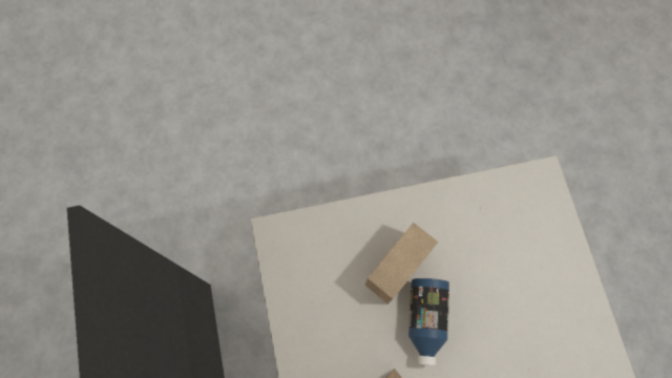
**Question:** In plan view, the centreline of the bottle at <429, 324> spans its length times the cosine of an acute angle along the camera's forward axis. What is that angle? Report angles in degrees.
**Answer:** 5

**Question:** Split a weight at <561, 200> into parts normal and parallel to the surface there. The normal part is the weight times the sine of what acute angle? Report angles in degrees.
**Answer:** 90

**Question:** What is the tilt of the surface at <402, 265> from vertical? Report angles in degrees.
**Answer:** 90

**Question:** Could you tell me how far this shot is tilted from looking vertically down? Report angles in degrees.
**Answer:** 17

